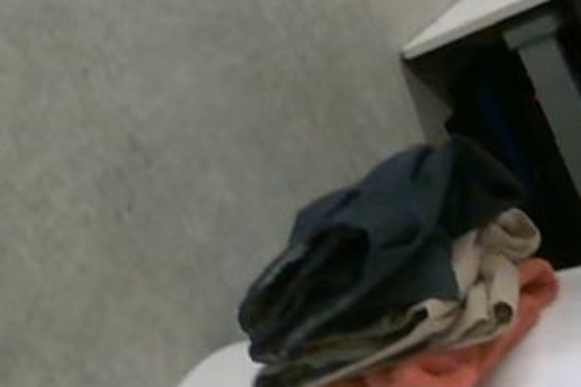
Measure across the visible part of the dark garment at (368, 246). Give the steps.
Real size ≈ 24.0 cm
Opposite edges: (250, 288), (521, 194)
Size in pixels = sqrt((521 - 250)^2 + (288 - 194)^2) = 287 px
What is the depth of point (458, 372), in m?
0.560
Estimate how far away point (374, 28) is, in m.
1.695
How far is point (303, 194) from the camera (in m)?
1.250
